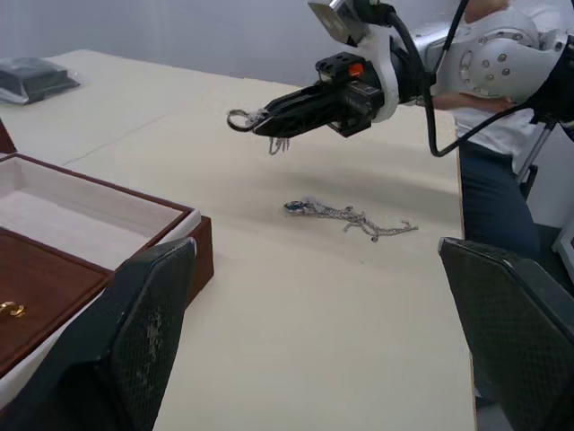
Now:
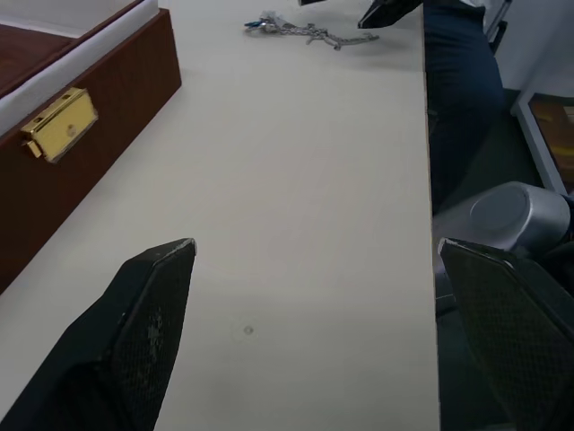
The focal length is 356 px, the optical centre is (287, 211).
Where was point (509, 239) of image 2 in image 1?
out of view
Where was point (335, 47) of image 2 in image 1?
[373, 237]
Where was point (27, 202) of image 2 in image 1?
out of view
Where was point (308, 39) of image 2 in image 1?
[345, 224]
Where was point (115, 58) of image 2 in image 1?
hidden
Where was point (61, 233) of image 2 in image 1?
out of view
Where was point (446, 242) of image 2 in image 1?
on the gripper
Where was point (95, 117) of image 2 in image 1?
hidden
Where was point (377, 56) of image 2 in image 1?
[415, 252]
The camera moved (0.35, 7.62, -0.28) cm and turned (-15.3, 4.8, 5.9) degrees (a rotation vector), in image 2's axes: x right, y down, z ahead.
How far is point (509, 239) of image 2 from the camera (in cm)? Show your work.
Same point in image 1: out of view, so can't triangulate
Depth by eye ≈ 32.2 cm
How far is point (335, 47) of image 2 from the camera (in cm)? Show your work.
Same point in image 1: (373, 237)
Lens distortion: small
Without the rotation = (373, 237) rotated by (15.3, -4.8, -5.9) degrees = (340, 134)
Shift in y = 134 − 47 = 87 px
Pixels from centre = 134 − 211 = -77 px
Depth = (focal length × move down − pixels from centre × move ahead) ÷ shift = (356 × 7.62 − (-77) × (-0.28)) ÷ 87 = (2712.72 − 21.56) ÷ 87 = 2691.16 ÷ 87 = 30.9 cm
